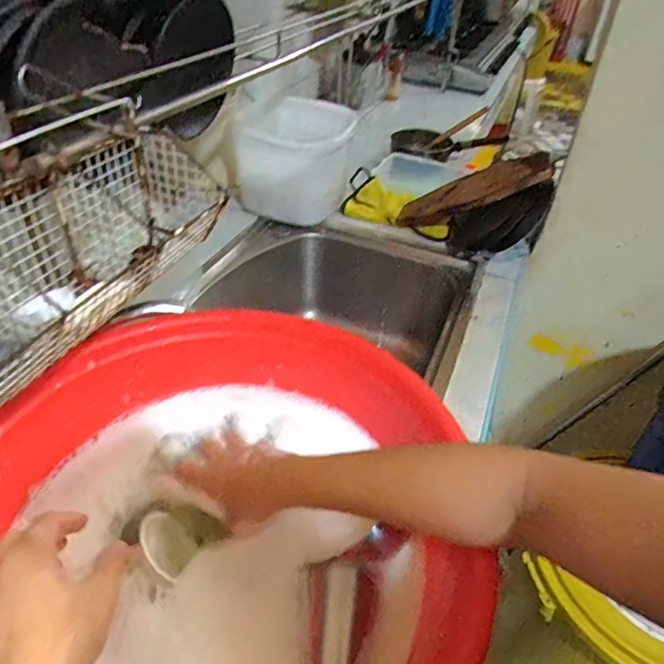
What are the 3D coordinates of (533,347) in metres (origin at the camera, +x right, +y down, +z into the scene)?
(0.442, 0.034, 1.123)

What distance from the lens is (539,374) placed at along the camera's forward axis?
117.5 cm

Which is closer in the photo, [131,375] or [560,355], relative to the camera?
[131,375]

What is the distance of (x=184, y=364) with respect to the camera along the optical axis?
58.3cm

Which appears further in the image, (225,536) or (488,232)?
(488,232)

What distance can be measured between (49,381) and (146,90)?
376 millimetres

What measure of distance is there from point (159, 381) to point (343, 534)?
263 millimetres

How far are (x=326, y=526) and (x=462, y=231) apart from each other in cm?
79.6

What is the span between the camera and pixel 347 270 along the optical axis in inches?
42.63

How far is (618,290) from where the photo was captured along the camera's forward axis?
1.282 metres

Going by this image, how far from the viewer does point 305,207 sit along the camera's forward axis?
1033mm

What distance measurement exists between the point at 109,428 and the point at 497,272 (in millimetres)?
757

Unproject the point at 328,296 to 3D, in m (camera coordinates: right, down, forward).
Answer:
(-0.007, -0.077, 1.119)

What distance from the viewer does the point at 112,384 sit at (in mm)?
539

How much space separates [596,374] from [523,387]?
0.513 ft

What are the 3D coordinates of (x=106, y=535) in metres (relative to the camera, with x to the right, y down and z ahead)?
(-0.204, 0.185, 0.465)

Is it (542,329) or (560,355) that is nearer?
(560,355)

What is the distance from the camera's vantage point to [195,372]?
593 mm

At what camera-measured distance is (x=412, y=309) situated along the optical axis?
106.4cm

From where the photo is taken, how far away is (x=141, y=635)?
0.409 metres

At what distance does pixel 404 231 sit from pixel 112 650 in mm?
862

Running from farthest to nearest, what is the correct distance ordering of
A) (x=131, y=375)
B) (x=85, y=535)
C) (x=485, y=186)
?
1. (x=485, y=186)
2. (x=131, y=375)
3. (x=85, y=535)

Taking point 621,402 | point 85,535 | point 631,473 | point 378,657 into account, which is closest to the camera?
point 631,473
